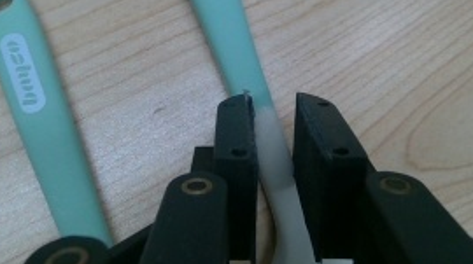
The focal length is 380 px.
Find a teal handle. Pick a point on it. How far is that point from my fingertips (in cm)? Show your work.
Where the fingertips would meet: pixel (268, 126), depth ≈ 11.2 cm
Teal handle: pixel (14, 37), depth ≈ 10.6 cm
Forward = object depth - fingertip depth = 10.6 - 11.2 = -0.6 cm
Right of the fingertips ≈ -7.2 cm
Down from the fingertips ≈ -2.5 cm
Distance = √(forward² + right² + down²) = √((-0.6)² + (-7.2)² + (-2.5)²) = 7.6 cm
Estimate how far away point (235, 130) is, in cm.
8.1
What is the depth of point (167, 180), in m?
0.108
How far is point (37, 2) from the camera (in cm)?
11.6
